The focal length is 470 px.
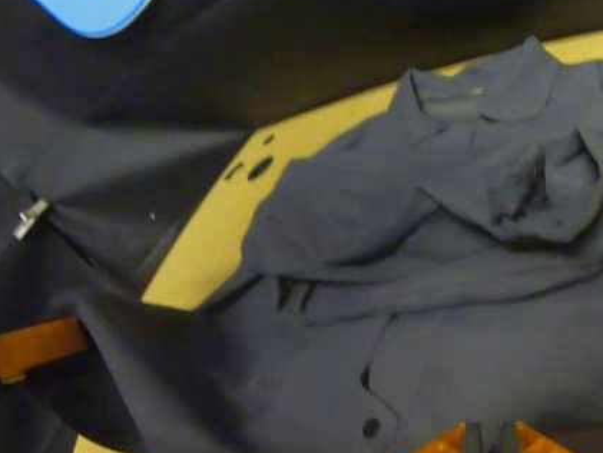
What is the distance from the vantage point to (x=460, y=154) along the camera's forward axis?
0.395m

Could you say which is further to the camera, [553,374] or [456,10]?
[456,10]

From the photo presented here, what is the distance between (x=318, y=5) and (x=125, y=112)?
48.2 centimetres

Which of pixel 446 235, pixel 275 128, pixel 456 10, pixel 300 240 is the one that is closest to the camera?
pixel 446 235

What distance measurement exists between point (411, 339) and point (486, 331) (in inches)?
2.01

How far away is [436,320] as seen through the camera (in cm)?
27.8

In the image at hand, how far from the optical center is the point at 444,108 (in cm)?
46.9

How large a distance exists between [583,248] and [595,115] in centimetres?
15.4

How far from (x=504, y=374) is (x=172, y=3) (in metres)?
0.611

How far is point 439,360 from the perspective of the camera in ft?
0.836

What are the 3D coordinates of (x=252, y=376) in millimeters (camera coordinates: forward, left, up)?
(364, 47, -135)

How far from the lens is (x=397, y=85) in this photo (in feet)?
1.963

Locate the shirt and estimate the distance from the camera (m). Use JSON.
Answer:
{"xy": [479, 283], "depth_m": 0.257}

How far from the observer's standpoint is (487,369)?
0.228 metres

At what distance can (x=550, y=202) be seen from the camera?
0.216m

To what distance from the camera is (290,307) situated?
39.6 cm

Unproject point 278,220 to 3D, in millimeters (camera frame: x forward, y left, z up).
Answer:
(401, 20, 6)

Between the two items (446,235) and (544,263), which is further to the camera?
(446,235)
